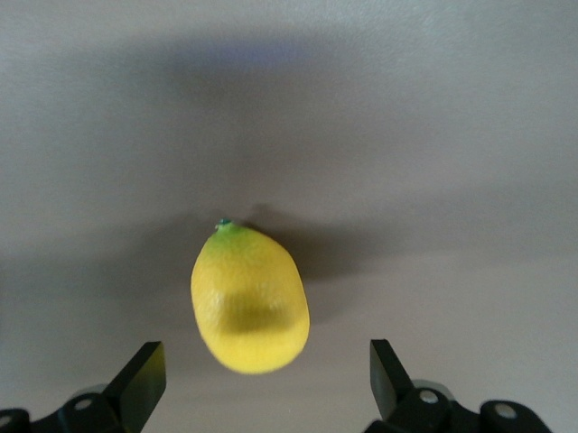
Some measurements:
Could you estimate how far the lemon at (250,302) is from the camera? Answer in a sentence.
It's roughly 17.8 centimeters from the lens.
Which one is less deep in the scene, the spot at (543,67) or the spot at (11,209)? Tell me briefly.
Closer: the spot at (543,67)
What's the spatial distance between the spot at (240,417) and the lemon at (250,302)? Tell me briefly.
Roughly 17.5 centimeters.
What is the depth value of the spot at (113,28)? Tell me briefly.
Approximately 16.8 centimeters.
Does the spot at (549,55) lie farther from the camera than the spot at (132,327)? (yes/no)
no
